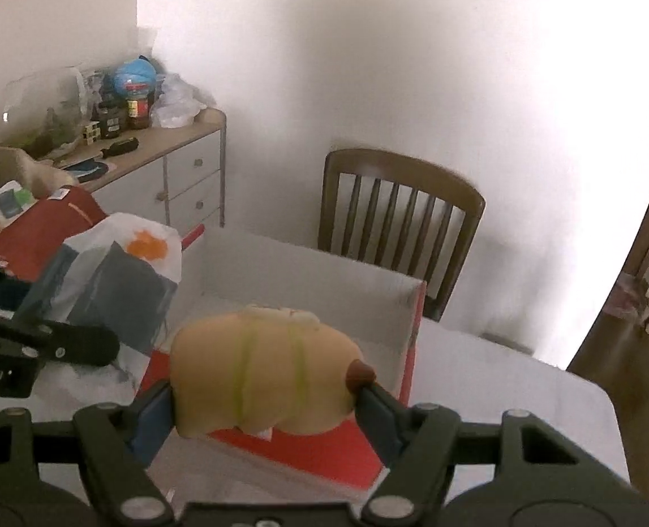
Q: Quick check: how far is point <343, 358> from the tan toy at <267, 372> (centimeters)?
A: approximately 2.5 cm
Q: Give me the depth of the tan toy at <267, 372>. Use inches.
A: approximately 4.7 in
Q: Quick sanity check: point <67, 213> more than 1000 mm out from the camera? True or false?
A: false
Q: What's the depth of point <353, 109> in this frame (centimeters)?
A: approximately 108.1 cm
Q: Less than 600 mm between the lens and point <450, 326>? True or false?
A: false
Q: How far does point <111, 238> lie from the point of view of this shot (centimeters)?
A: approximately 18.2 cm
